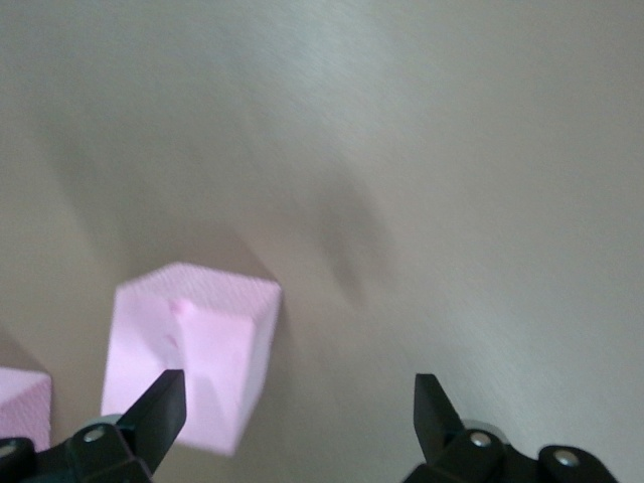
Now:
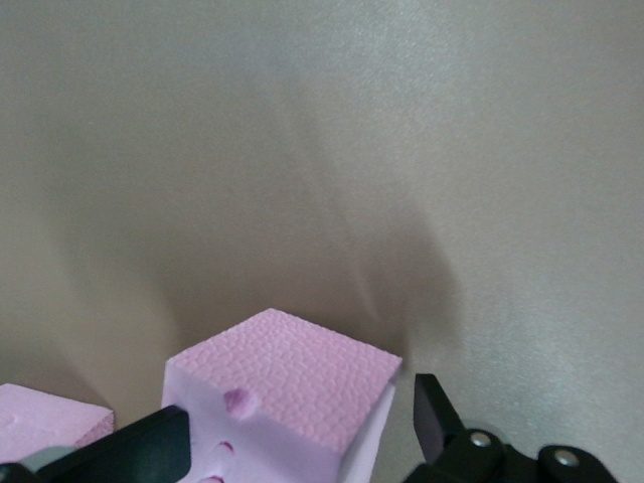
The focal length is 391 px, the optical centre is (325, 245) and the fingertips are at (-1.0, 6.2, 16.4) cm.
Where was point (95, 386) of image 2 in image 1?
[29, 351]
